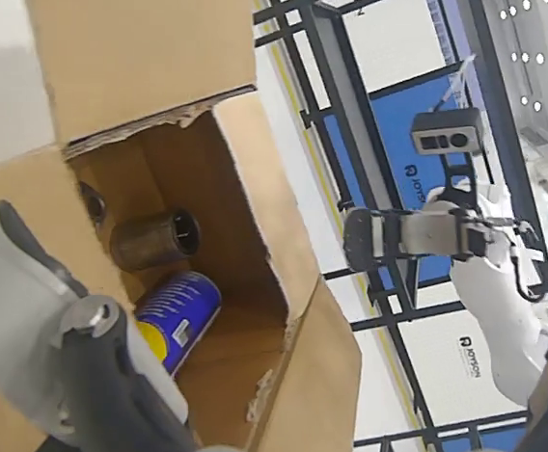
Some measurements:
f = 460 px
Find the distance between the point at <243, 385> and the camera. Answer in m.
0.378
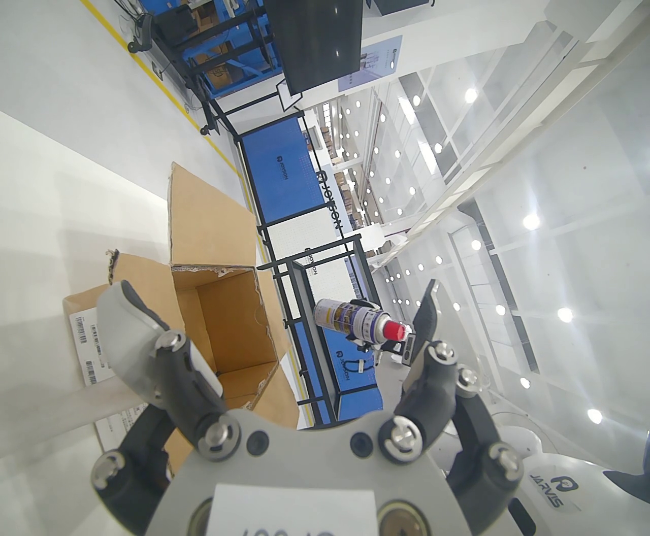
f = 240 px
Find the distance between the point at <281, 137> and the camera. Answer in m.
3.596
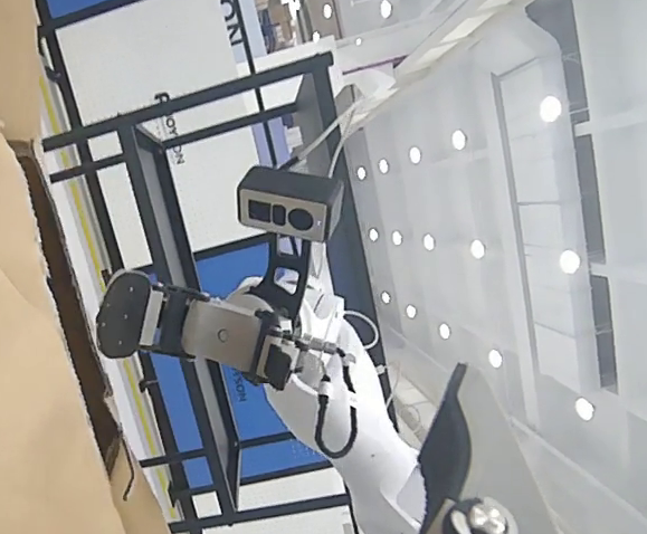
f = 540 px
Find the distance between the point at <467, 230> and the camera. Answer in m.
6.110
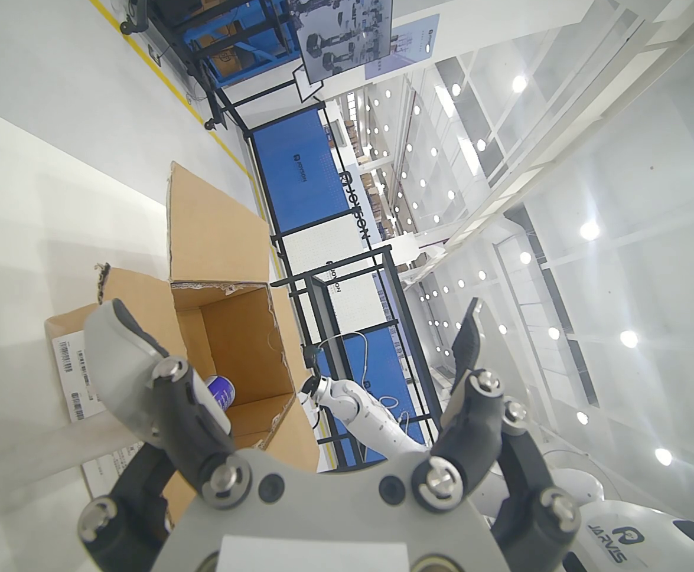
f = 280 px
Find the distance between the point at <440, 41> and the camera. Answer in m.
3.212
